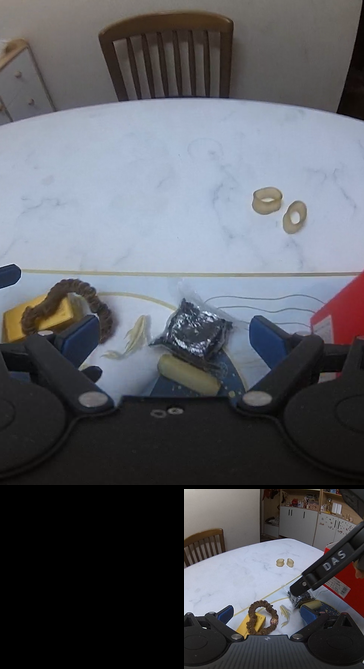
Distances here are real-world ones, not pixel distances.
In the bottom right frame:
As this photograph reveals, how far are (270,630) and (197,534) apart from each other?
97.4 cm

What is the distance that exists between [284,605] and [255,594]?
0.246 feet

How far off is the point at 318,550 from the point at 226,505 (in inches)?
37.61

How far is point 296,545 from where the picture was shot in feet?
1.700

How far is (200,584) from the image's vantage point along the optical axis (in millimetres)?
252

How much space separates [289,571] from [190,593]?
30.8 cm

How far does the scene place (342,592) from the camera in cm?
23.9

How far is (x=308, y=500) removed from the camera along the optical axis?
1.781 meters

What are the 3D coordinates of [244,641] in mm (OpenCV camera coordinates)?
(-17, 38, 53)

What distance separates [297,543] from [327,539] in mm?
1586

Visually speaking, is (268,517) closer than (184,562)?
No

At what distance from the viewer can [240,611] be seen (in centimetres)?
20.4

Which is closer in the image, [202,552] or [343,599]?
[343,599]

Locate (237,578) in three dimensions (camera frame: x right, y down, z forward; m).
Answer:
(-0.105, -0.002, 0.284)

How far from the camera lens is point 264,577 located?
0.297 m

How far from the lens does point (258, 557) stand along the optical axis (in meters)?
0.385

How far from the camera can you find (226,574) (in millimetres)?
295

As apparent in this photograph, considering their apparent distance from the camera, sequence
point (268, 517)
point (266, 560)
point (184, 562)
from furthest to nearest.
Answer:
point (268, 517) > point (184, 562) > point (266, 560)

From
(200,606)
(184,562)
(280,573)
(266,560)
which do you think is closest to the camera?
(200,606)

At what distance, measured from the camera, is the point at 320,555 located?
1.486 ft

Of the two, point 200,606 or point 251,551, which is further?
point 251,551

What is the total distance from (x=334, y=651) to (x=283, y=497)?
2.826m

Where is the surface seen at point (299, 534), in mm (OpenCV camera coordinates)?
(591, -991, 2127)
